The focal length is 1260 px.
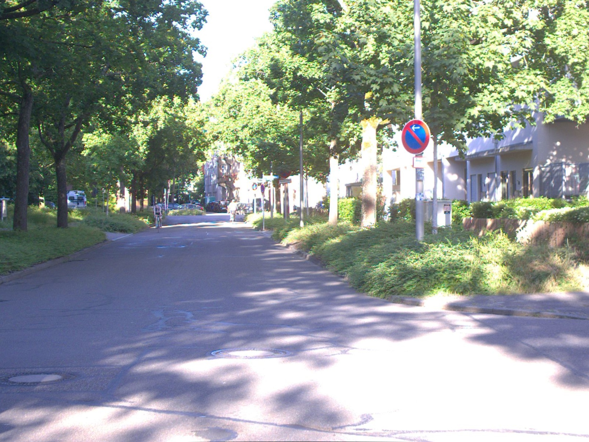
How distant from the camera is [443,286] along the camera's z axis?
769 inches

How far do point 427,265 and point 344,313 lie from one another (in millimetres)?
4297

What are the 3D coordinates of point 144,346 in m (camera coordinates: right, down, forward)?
(-1.51, 1.24, 12.64)

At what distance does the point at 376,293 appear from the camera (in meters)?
20.0

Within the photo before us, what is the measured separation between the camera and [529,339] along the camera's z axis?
42.4 feet

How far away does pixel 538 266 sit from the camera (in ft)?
64.0

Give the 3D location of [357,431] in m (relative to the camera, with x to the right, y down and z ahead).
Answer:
(0.42, 1.37, 8.29)

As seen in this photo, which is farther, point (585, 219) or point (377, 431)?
point (585, 219)

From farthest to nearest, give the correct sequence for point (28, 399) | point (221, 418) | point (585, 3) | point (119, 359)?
point (585, 3), point (119, 359), point (28, 399), point (221, 418)

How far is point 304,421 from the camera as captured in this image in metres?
8.60

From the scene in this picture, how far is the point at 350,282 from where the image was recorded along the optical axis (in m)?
22.5

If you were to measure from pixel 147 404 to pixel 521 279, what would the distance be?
36.2ft

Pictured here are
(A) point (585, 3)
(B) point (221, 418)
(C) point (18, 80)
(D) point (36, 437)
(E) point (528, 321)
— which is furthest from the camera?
(C) point (18, 80)

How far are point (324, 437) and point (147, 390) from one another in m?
2.18

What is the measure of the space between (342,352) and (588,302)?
6.50 metres

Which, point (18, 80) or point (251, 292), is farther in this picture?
point (18, 80)

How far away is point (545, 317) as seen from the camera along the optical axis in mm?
15835

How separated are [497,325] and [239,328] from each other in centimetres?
297

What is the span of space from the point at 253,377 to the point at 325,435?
239 centimetres

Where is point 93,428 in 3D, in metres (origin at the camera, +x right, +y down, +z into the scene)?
(-1.33, 1.36, 8.34)

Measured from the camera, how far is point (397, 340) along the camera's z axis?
1290cm

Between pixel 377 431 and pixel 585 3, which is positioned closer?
pixel 377 431

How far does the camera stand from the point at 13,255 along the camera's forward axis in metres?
26.9
